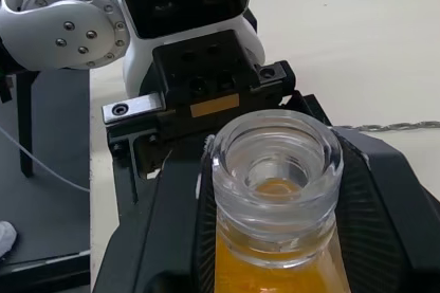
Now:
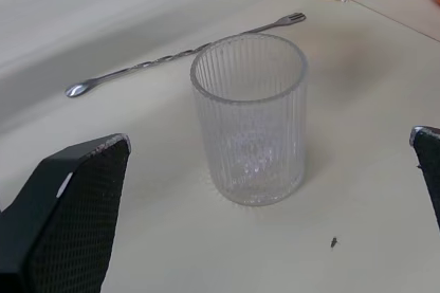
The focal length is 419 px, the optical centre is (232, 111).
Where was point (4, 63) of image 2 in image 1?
hidden
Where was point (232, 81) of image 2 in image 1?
out of view
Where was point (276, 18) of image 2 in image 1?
out of view
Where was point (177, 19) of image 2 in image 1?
[362, 71]
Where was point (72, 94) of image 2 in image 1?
hidden
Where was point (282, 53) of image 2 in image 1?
out of view
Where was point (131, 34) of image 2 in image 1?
[300, 76]
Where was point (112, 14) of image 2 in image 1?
[281, 40]
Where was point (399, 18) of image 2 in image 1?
out of view
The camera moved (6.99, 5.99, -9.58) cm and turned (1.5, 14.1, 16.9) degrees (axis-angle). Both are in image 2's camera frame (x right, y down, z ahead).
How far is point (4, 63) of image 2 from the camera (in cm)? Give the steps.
Match in image 1: hidden, so can't triangulate
Depth ~ 42.1 cm
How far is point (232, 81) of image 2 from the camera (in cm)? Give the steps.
Match in image 1: out of view, so can't triangulate
Depth ~ 27.5 cm
